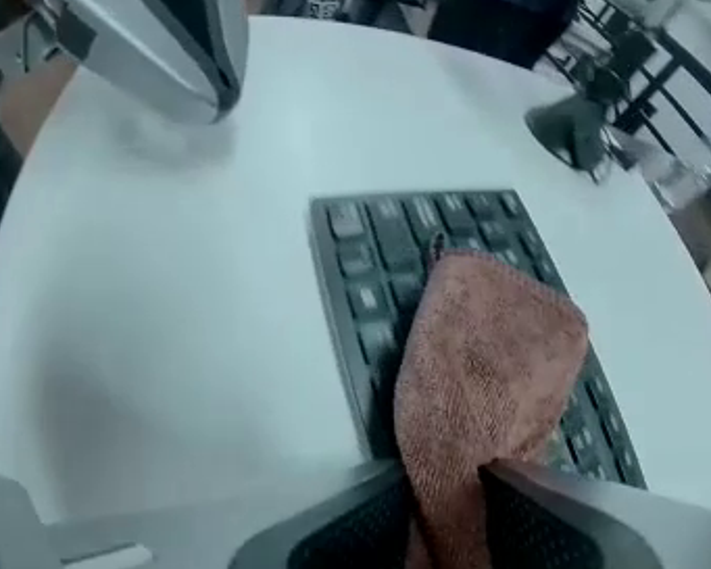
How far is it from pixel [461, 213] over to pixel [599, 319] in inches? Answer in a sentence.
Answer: The actual distance between pixel [461, 213] and pixel [599, 319] is close to 5 inches.
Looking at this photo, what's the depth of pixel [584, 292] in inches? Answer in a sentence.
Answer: In this image, the depth of pixel [584, 292] is roughly 7 inches.
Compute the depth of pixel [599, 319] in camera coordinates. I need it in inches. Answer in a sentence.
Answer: Pixel [599, 319] has a depth from the camera of 7 inches.
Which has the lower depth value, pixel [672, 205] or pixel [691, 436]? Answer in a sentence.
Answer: Of the two, pixel [672, 205] and pixel [691, 436], the one nearest the camera is pixel [691, 436].
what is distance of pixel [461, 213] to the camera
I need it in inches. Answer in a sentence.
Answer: From where the picture was taken, pixel [461, 213] is about 6 inches away.
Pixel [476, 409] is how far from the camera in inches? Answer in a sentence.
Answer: Pixel [476, 409] appears at a camera distance of 4 inches.
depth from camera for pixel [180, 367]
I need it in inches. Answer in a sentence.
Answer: The photo places pixel [180, 367] at a depth of 5 inches.
